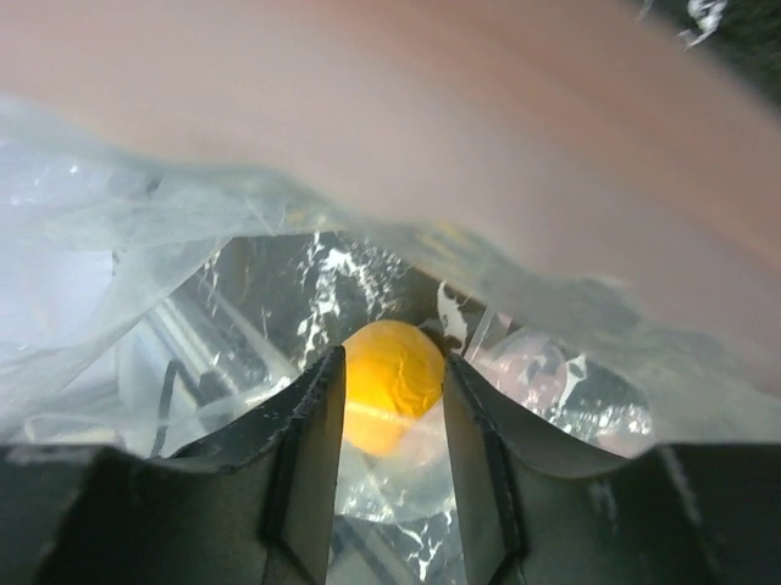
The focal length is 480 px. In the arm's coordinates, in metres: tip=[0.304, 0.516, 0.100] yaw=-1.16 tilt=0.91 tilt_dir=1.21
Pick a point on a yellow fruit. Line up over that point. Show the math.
Yellow fruit: at (394, 362)
Going straight down, the gripper lands at: (519, 302)
Error right in the image ≈ -0.048 m
Error up in the image ≈ -0.033 m
Image right, in the arm's axes = (cos(yaw), sin(yaw)) = (cos(-1.16), sin(-1.16)) = (0.399, -0.917)
Image up, in the arm's axes = (-sin(yaw), cos(yaw)) = (0.917, 0.399)
Move = error right × image right + error up × image up = -0.048 × (0.399, -0.917) + (-0.033) × (0.917, 0.399) = (-0.049, 0.031) m
Target = tip + move = (0.304, 0.516) + (-0.049, 0.031) = (0.255, 0.547) m
Length of the move = √((-0.049)² + 0.031²) = 0.058 m
Lined up already (within 0.02 m)? 0.058 ≥ 0.02, so no
